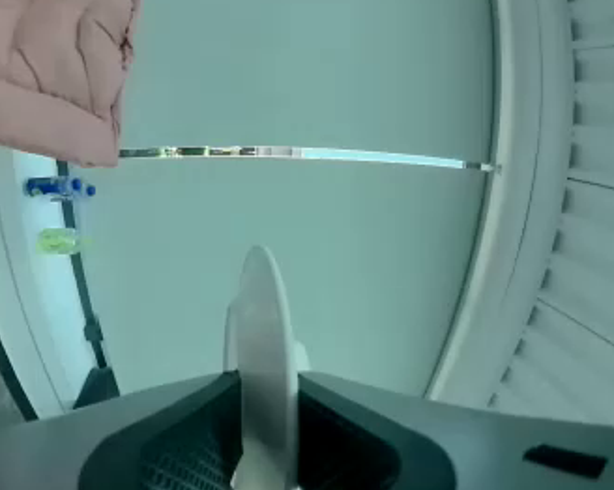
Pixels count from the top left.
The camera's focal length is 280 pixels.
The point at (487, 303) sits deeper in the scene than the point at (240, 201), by 0.560 metres.
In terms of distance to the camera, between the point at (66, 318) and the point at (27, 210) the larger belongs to the point at (66, 318).
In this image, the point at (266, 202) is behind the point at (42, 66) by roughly 0.809 metres.
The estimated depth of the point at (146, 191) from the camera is 0.946 metres.
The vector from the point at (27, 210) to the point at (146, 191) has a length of 0.439 metres.
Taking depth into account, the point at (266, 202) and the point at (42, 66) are 0.876 metres apart.
